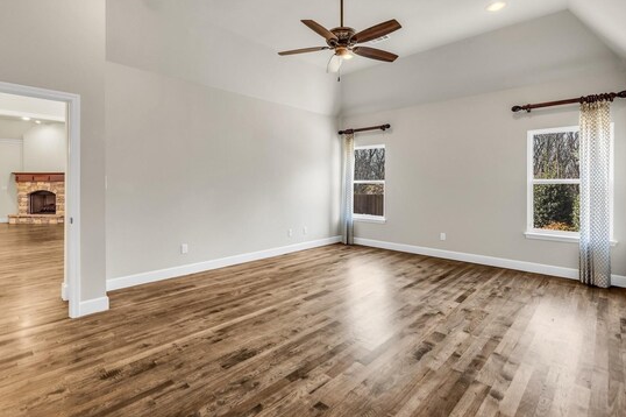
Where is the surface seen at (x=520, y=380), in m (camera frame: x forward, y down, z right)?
(2.26, 1.14, 1.38)

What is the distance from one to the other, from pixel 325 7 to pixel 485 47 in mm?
2670

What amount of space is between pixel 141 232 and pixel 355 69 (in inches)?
193

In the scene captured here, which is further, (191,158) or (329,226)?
(329,226)

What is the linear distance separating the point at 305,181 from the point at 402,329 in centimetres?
391

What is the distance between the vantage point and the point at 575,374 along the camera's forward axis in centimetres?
235

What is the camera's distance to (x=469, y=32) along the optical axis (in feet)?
16.0

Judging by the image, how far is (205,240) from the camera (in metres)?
4.79

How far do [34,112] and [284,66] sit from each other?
25.5 feet

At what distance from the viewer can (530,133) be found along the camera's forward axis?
16.0 feet

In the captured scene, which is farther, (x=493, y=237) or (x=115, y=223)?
(x=493, y=237)

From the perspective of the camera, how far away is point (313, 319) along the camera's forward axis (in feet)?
10.3

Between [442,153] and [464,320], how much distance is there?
3.34m

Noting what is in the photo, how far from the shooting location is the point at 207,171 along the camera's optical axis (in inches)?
187

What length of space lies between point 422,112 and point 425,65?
78cm

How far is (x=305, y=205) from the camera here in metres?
6.46

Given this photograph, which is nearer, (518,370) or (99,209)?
(518,370)

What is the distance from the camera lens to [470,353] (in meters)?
2.60

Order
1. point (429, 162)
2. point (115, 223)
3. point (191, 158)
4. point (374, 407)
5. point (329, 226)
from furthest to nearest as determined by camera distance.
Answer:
1. point (329, 226)
2. point (429, 162)
3. point (191, 158)
4. point (115, 223)
5. point (374, 407)

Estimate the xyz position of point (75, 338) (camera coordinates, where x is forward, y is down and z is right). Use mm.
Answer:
(2673, 1098, -2024)

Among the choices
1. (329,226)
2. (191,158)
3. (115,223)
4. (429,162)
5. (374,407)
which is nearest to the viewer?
(374,407)

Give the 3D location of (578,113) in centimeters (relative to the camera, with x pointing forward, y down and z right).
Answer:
(451, -129, 357)

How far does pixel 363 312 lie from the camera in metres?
3.36
